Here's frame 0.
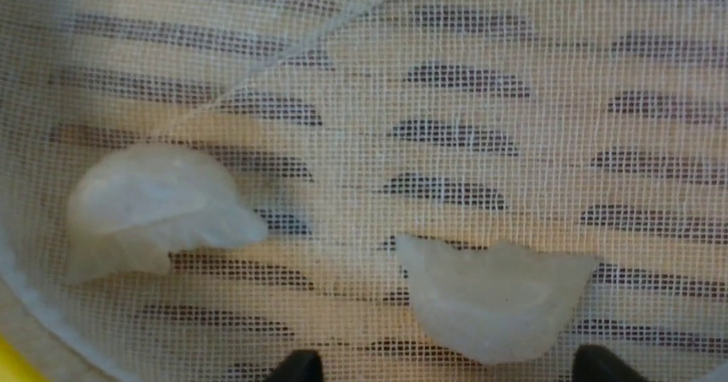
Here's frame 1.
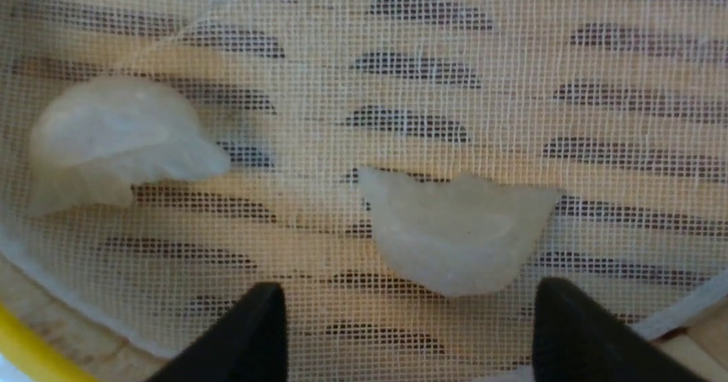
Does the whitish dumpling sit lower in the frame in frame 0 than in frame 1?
yes
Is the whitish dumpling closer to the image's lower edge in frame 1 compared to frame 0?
no
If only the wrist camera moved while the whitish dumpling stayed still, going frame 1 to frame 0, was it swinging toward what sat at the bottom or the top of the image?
the top
